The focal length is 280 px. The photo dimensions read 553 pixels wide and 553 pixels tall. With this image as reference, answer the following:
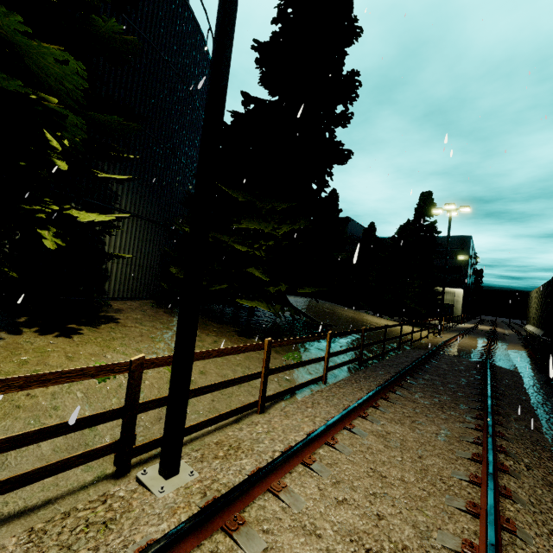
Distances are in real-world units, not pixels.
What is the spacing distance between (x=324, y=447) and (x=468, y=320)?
61929 millimetres

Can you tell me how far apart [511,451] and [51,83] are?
985 centimetres

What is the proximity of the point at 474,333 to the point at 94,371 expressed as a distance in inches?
1260

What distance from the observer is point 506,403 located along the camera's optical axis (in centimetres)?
722

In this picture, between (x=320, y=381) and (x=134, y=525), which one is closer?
(x=134, y=525)

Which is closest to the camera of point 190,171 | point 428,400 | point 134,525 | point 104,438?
point 134,525

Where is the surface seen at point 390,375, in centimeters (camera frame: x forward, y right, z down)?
(848, 348, 303)

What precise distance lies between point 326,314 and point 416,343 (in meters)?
5.66

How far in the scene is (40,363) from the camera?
454 cm

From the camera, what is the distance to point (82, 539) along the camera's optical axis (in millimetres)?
2383

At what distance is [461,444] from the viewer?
186 inches

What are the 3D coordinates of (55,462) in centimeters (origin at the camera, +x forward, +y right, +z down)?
(283, -226, 190)

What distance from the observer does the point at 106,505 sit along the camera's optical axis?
2.80m

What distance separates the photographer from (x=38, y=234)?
197 inches

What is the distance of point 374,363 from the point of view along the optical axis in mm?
10484

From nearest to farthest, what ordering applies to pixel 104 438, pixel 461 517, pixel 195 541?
pixel 195 541 < pixel 461 517 < pixel 104 438

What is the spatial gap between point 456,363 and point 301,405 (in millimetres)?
9187

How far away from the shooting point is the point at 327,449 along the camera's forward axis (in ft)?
13.5

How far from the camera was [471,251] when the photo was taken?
2138 inches

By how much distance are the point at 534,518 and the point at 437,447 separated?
138 centimetres

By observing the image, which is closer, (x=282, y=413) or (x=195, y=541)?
(x=195, y=541)

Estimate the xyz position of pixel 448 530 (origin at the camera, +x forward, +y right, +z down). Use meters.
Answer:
(2.88, 1.79, 2.65)

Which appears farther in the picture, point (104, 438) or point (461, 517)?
point (104, 438)
